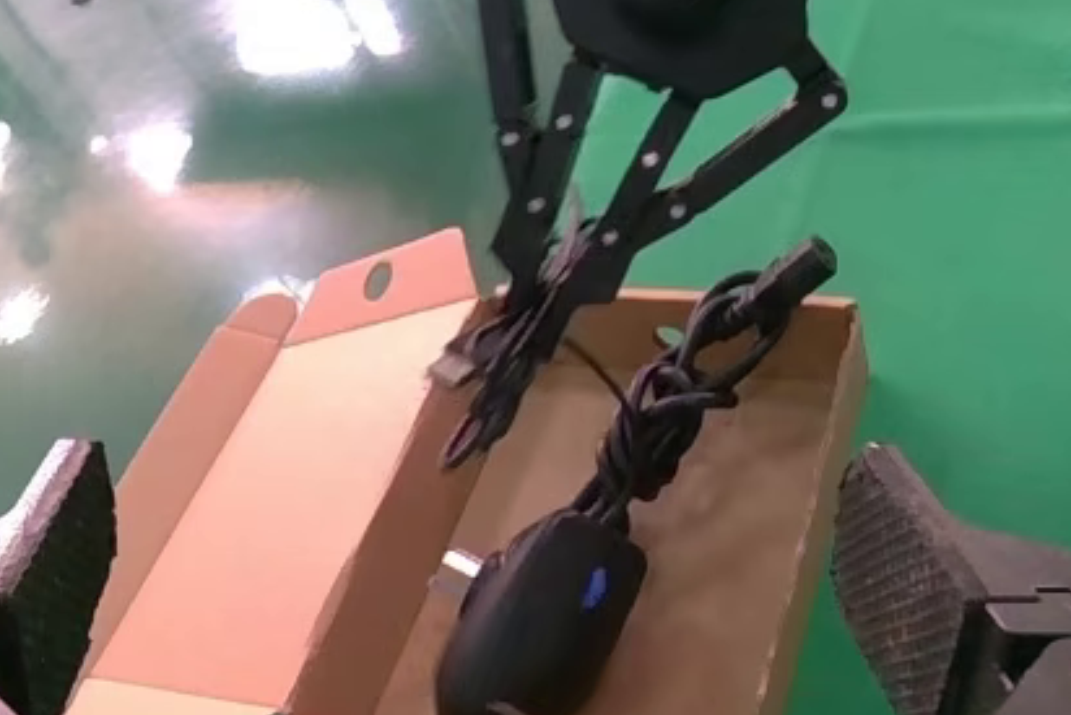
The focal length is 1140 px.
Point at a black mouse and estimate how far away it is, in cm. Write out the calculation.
Location: (552, 594)
Edges: (464, 599), (601, 667)
Size in the image = √((601 - 464)² + (667 - 599)²) = 153 px
Actual size ≈ 6.1 cm
Depth = focal length × actual size / size in the image = 1140 × 6.1 / 153 = 45.5 cm
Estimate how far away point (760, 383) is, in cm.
52.0
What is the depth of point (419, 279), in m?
0.619
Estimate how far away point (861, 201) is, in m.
0.564
